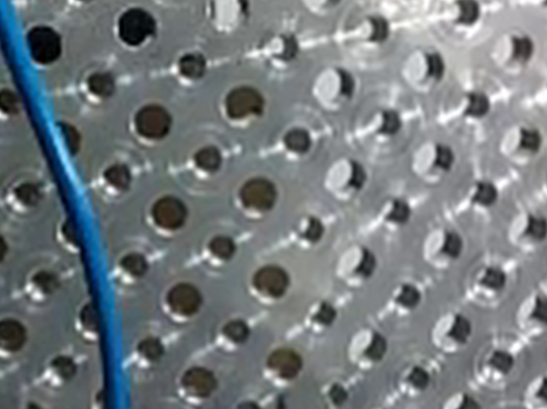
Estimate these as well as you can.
Give me the range from the camera to the spot at pixel 304,292.
(1) 0.171 m
(2) 0.262 m
Answer: 2
Could you check if the spot at pixel 284,24 is closer to the camera than 0.6 m?
(1) Yes
(2) No
Answer: 1
For this image, determine the depth of the spot at pixel 105,200.
(1) 0.134 m
(2) 0.248 m
Answer: 2
What's the range from the camera to the spot at pixel 128,215?
(1) 0.110 m
(2) 0.165 m
(3) 0.250 m
(4) 0.377 m
Answer: 3
distance from camera to the spot at pixel 468,196?
(1) 0.266 m
(2) 0.679 m
(3) 0.425 m
(4) 0.167 m
Answer: 1
Find the depth of the spot at pixel 101,55.
(1) 0.370 m
(2) 0.159 m
(3) 0.105 m
(4) 0.243 m
Answer: 4
What's the straight distance from the spot at pixel 128,215 over to the spot at pixel 284,24?
(1) 0.052 m
(2) 0.110 m
(3) 0.229 m
Answer: 1
